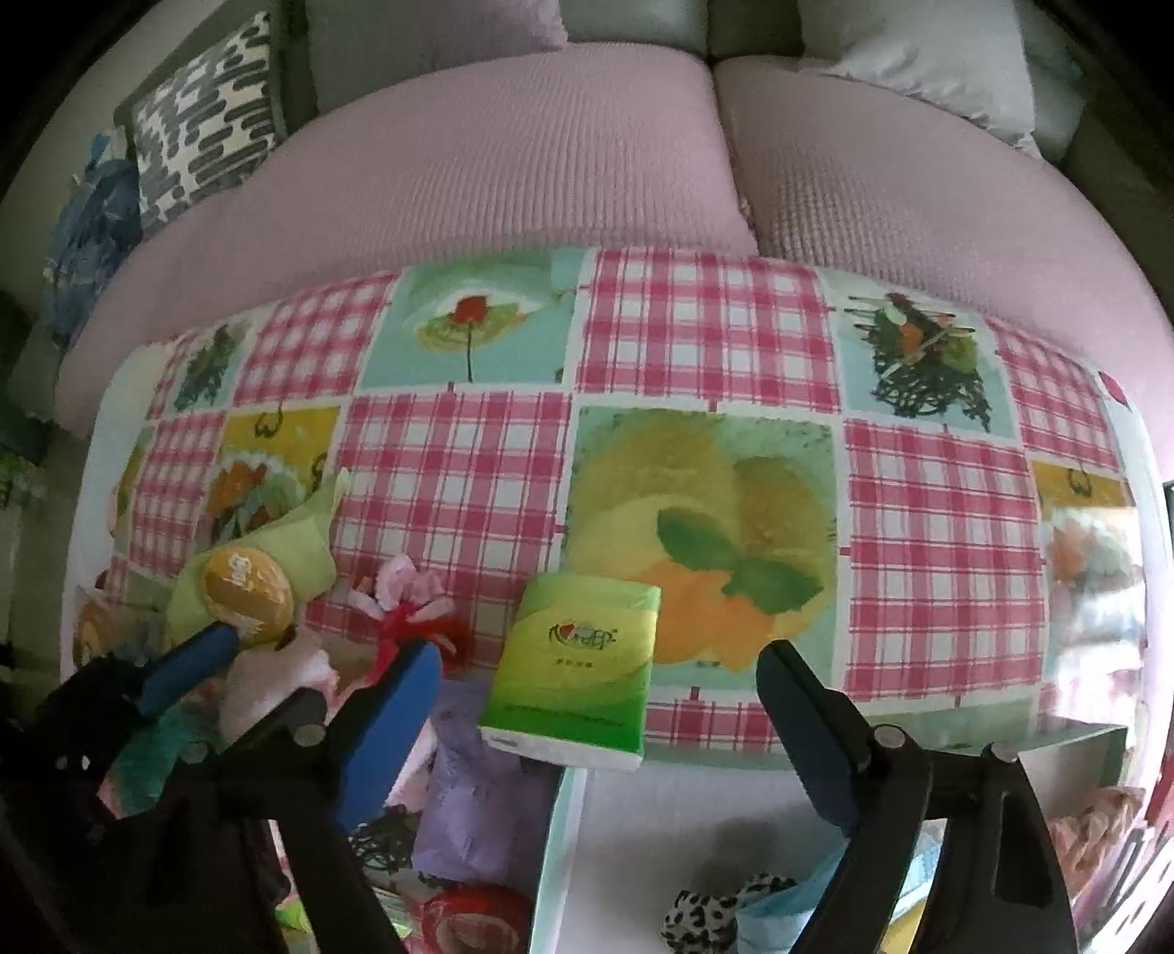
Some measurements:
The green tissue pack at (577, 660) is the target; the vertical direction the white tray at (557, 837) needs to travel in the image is up.
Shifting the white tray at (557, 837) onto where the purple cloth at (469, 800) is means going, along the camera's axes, 0.036 m to the left, 0.000 m up and 0.019 m forward.
